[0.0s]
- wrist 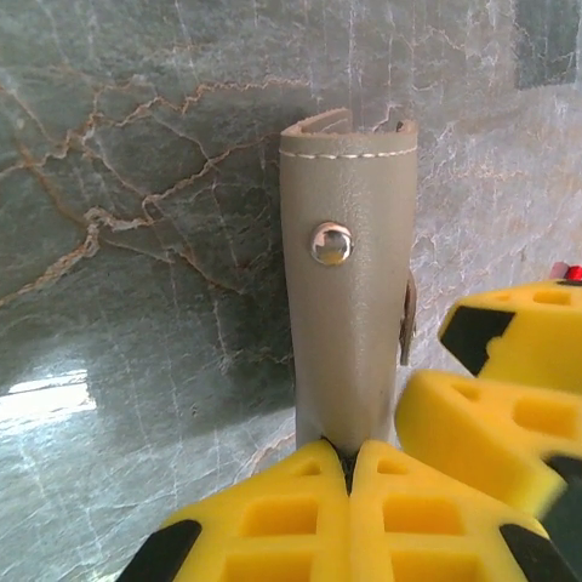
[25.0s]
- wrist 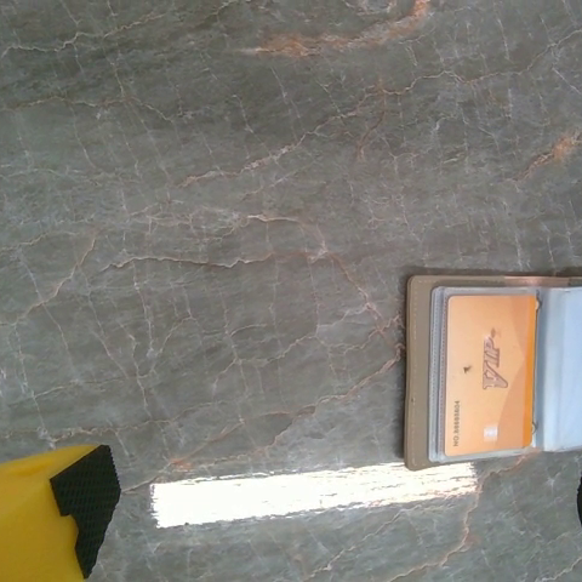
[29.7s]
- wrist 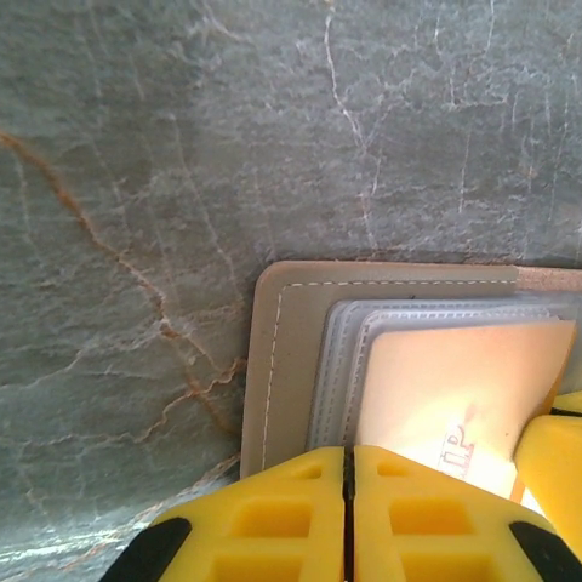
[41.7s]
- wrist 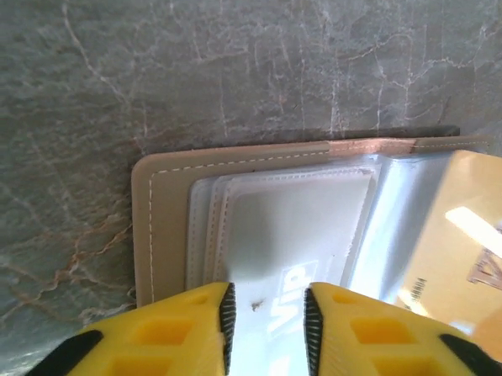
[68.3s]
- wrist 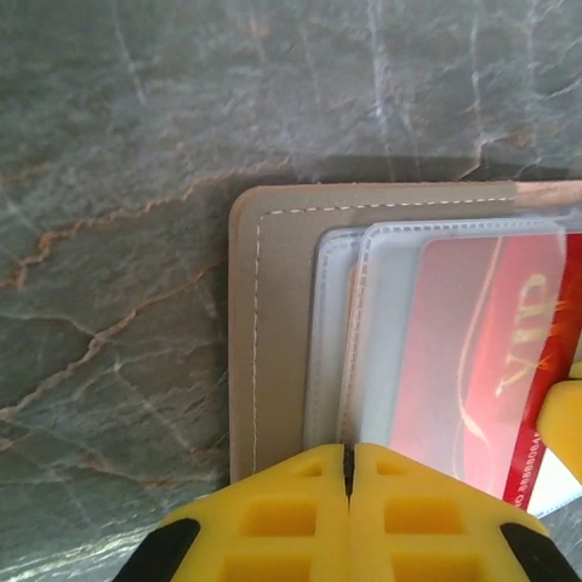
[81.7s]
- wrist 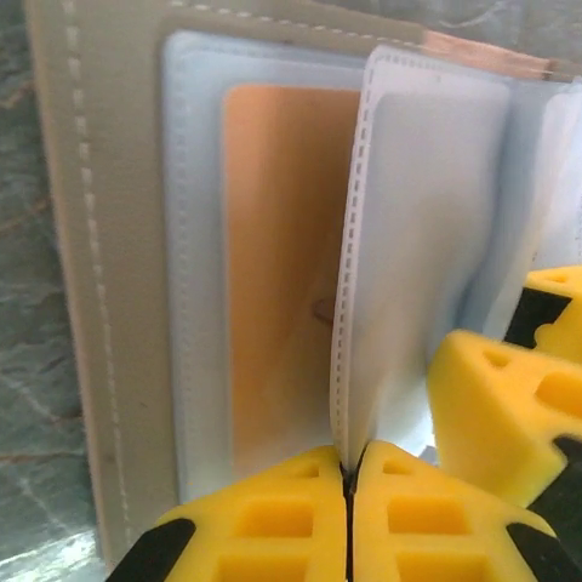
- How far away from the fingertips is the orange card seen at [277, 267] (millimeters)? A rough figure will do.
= 42
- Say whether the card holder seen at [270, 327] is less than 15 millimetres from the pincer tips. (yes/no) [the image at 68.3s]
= No.
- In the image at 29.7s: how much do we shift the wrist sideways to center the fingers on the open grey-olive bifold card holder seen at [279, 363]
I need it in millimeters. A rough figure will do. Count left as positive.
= 12
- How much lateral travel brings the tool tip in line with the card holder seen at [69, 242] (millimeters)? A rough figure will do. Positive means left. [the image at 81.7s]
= 38
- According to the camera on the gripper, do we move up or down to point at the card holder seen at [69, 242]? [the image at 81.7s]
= up
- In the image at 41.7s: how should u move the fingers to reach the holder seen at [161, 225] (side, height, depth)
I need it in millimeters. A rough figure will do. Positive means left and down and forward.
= [27, -25, -1]
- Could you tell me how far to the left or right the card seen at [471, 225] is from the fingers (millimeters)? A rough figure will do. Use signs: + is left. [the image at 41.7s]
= -73
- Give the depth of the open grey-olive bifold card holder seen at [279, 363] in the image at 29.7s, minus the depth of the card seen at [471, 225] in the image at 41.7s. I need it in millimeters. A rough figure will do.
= -34
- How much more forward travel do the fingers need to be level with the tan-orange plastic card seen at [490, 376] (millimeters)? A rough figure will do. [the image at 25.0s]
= 144
